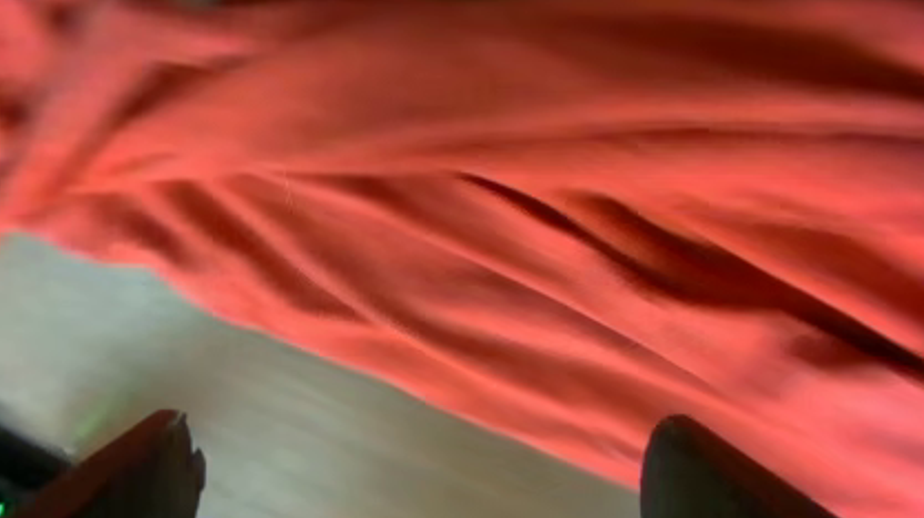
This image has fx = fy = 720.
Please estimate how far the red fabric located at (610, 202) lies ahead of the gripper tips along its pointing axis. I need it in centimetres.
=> 12.0 centimetres
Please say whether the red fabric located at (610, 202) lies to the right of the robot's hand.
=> Yep
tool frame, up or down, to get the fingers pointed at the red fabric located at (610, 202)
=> Down
